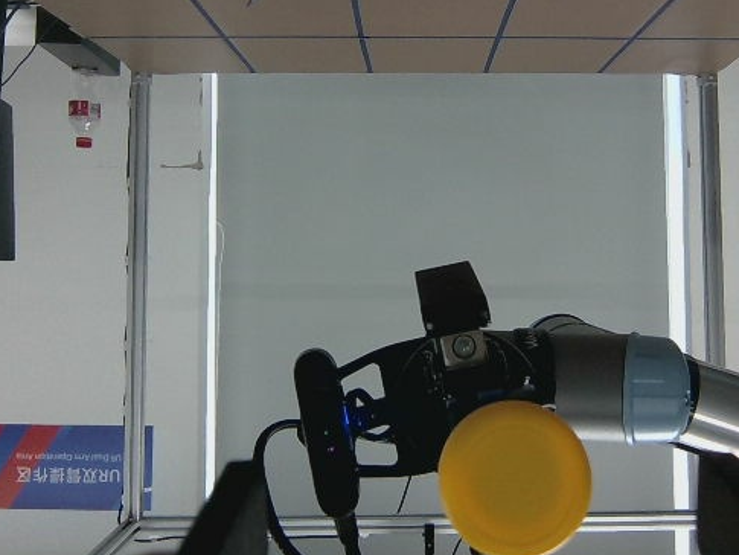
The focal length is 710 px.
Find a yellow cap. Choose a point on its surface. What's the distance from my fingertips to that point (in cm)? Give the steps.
Where the fingertips would meet: at (477, 471), depth: about 16.0 cm
Yellow cap: at (515, 471), depth: about 19.8 cm
Forward = object depth - fingertip depth = 19.8 - 16.0 = 3.8 cm
Right of the fingertips: about 1.4 cm
Down from the fingertips: about 1.4 cm
Straight-line distance = sqrt(forward^2 + right^2 + down^2) = sqrt(3.8^2 + 1.4^2 + 1.4^2) = 4.3 cm
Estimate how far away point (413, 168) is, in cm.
253.6
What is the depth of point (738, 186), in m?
2.492
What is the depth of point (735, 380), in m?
0.583
